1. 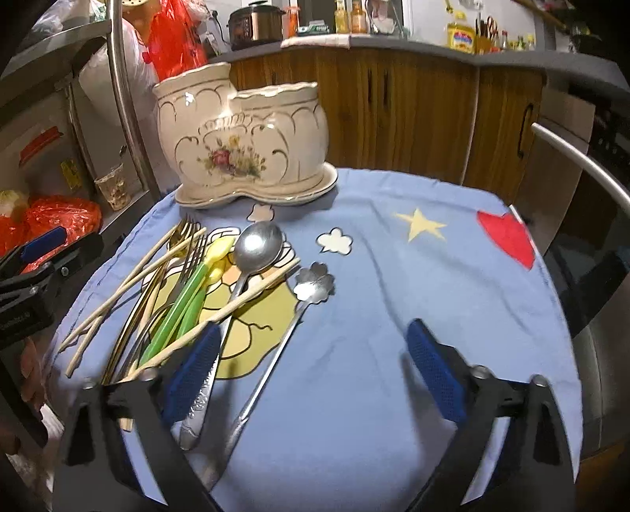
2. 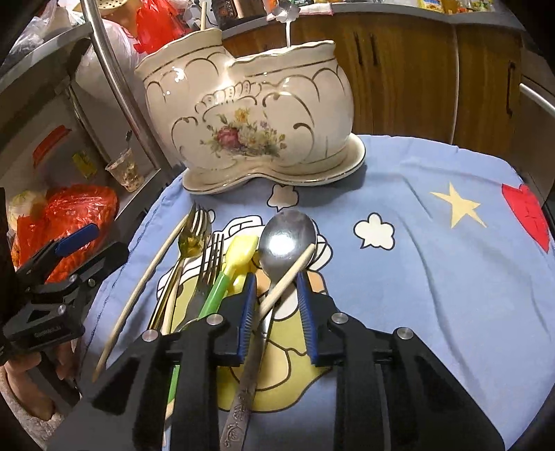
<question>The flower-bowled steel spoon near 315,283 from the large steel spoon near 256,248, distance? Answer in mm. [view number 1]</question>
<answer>53 mm</answer>
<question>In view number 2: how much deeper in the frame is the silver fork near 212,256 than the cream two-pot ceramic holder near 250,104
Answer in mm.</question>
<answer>37 mm</answer>
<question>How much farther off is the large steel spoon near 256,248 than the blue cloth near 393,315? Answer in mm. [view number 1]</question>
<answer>37 mm</answer>
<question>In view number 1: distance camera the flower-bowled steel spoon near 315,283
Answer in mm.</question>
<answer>168 mm</answer>
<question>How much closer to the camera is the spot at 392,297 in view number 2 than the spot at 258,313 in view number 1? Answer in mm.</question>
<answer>48 mm</answer>
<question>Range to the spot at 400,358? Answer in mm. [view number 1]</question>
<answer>122 mm</answer>
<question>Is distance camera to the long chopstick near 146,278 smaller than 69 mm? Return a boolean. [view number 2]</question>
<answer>False</answer>
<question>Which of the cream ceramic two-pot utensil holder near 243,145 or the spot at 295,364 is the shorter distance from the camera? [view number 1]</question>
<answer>The spot at 295,364</answer>
